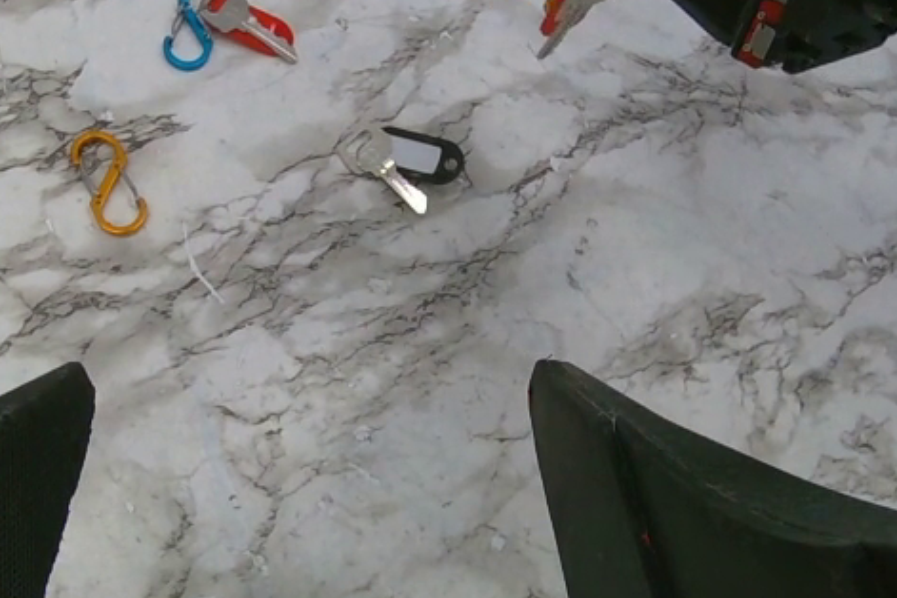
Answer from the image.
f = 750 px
Question: If only the right half of the picture were blacked out, would the orange clip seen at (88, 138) be mostly blacked out too?
Answer: No

Question: Hooking the orange clip and towing it rightward across the picture would take it which way, away from the centre or toward the centre?
Answer: Toward the centre

Question: After giving the photo a quarter turn to the right, is the gripper below or above the black-tagged key seen at (431, 160)?
Answer: Above

Question: Suppose a hand presses on the camera-view right side of the black-tagged key seen at (431, 160) and shoves it sideways; will the black-tagged key seen at (431, 160) go away from the gripper or toward the gripper?
Answer: Toward the gripper

